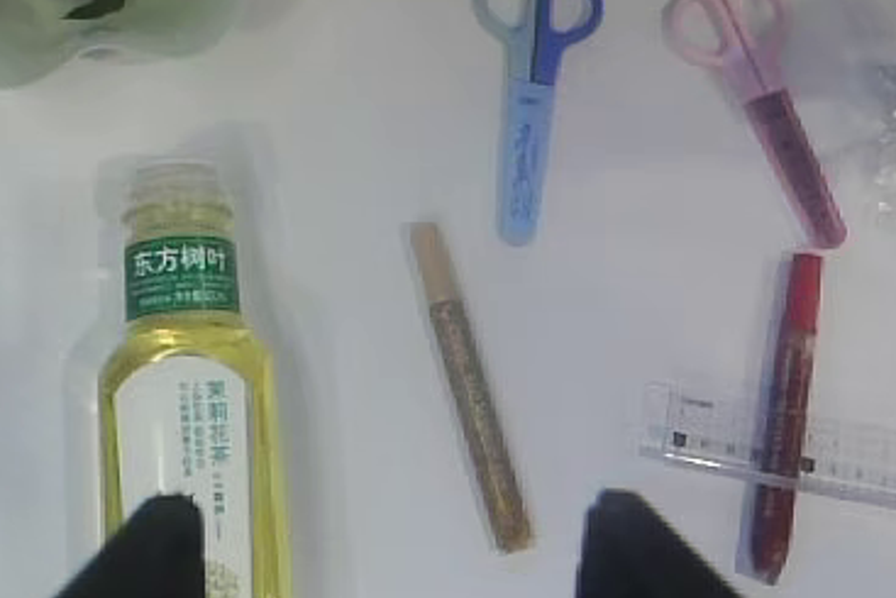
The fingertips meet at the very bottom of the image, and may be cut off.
Along the gripper's pointing direction, would the scissors at [535, 45] lie beyond a 98 cm advance?
=> No
How far do the arm's fingertips sit from the bottle at [189, 423]? Round it.
=> 28 cm
Which way, and how far, should the hand shift sideways to be centered on the scissors at [535, 45]? Round it.
=> Right by 6 cm
